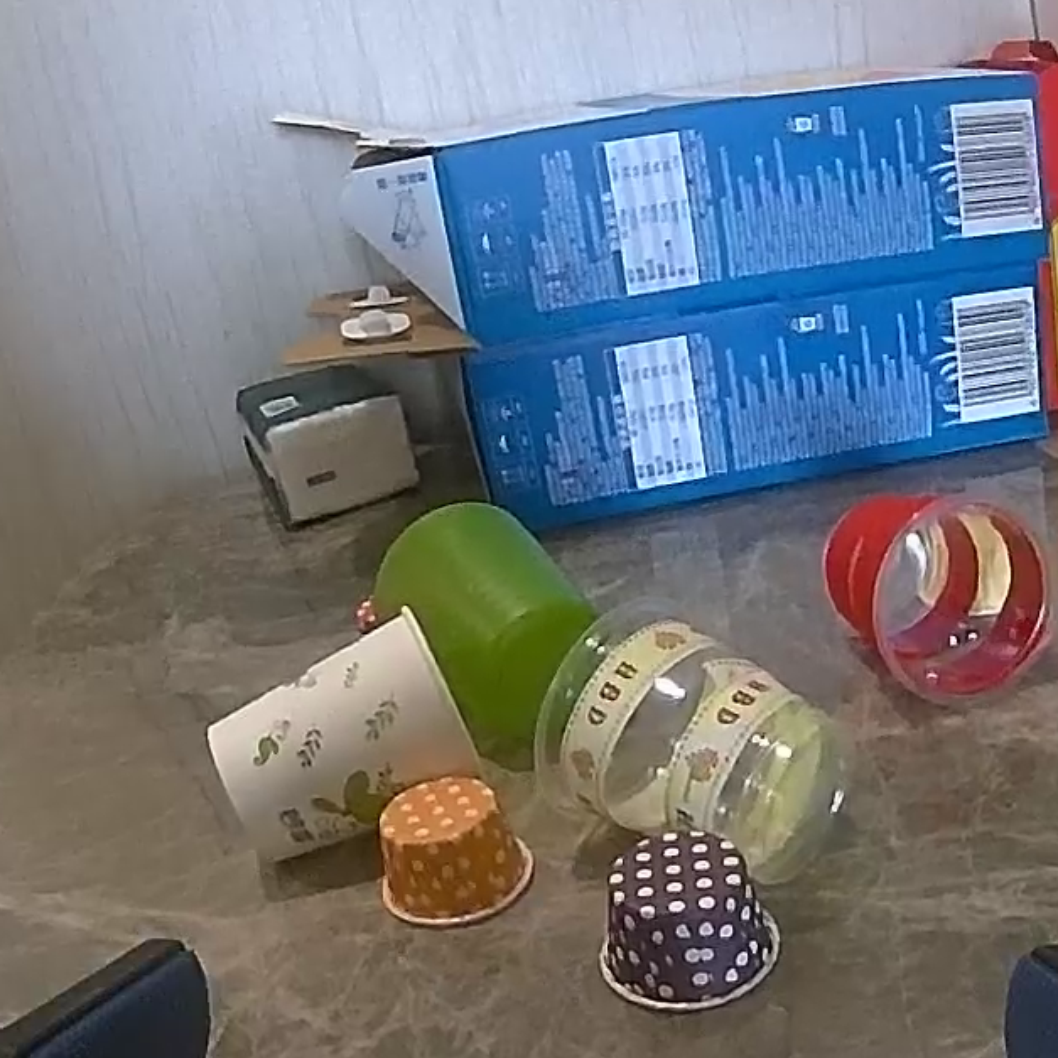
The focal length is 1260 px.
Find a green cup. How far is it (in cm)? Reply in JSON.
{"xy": [498, 608], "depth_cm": 45.1}
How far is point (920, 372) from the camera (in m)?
0.645
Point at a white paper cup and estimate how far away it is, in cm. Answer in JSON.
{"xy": [309, 760], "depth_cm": 39.7}
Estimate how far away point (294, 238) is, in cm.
81.0
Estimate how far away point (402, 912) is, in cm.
38.7
